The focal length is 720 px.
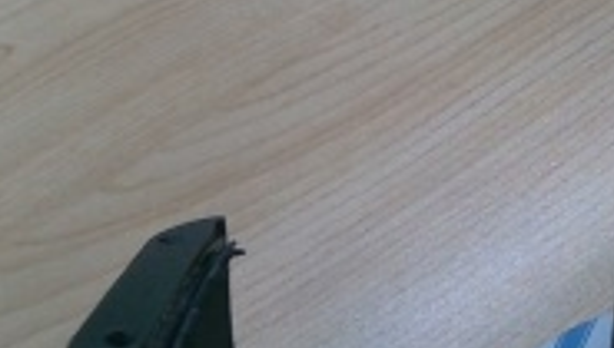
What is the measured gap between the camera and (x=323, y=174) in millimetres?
166

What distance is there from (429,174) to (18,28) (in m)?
0.111

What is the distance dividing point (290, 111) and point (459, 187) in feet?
0.145

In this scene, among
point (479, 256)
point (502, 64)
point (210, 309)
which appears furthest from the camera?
point (502, 64)

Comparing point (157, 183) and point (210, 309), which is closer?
point (210, 309)

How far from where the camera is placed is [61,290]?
15.6 centimetres

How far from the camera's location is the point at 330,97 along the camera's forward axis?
0.579 feet

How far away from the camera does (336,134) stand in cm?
17.1

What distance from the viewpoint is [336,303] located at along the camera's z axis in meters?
0.152

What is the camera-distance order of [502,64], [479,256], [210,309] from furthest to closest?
1. [502,64]
2. [479,256]
3. [210,309]

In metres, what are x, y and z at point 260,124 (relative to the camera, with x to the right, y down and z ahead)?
(-0.011, -0.012, 0.174)

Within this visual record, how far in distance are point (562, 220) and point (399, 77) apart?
2.06 inches

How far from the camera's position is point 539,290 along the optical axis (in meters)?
0.150

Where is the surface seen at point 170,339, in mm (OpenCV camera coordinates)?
(-15, 18, 77)

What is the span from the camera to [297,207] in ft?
0.534

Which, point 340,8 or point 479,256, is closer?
point 479,256

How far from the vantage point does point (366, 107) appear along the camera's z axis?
0.175 meters

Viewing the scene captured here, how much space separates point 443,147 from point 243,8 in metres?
0.064

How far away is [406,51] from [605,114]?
0.051m

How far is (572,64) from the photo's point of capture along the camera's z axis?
0.177 meters

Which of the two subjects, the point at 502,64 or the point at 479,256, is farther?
the point at 502,64

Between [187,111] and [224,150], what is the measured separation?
0.014 meters

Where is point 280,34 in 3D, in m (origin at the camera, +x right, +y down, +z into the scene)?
(-0.006, -0.035, 0.186)
